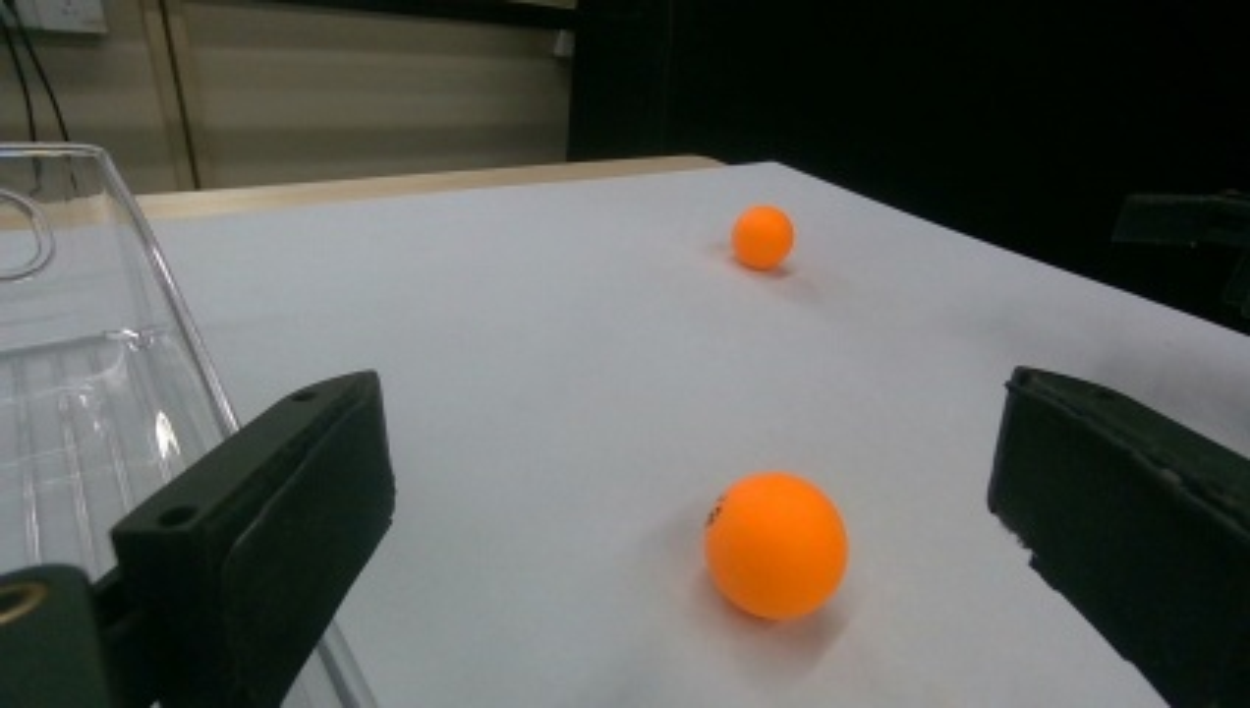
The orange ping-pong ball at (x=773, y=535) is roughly 1.5 inches across.
